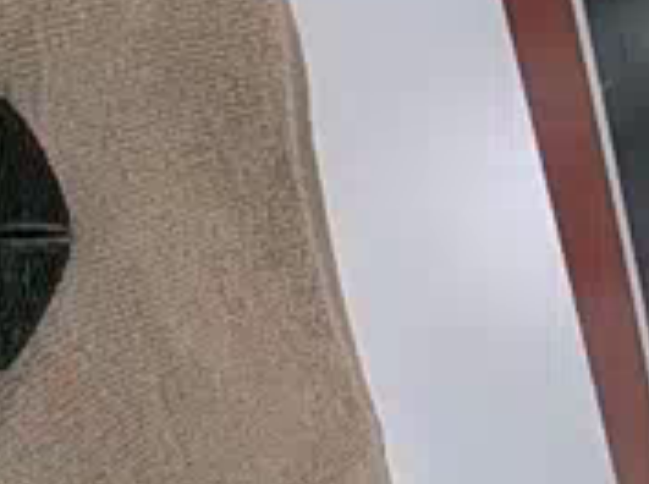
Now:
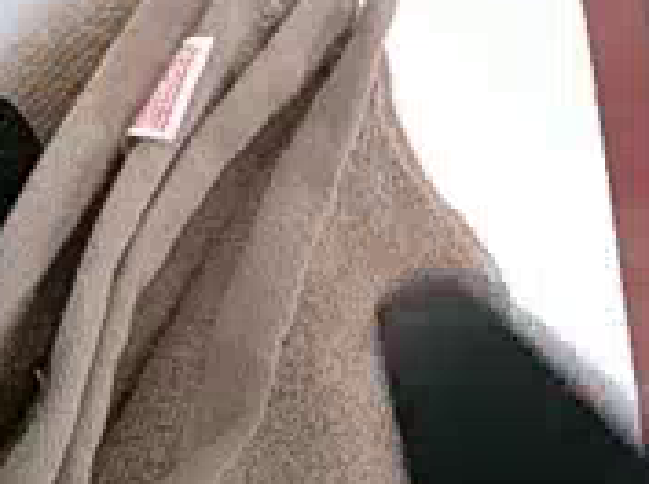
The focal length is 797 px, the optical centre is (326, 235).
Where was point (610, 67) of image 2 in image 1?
[559, 158]
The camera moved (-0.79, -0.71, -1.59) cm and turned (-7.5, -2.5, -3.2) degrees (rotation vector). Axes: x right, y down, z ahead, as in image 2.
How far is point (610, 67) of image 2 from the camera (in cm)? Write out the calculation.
Same point in image 1: (559, 158)
Lens distortion: small
With the camera's turn undone = (559, 158) rotated by (7.5, 2.5, 3.2) degrees = (610, 64)
Disparity in y = 64 - 67 = -3 px, too small to triangulate
Estimated depth ≈ 246.4 cm
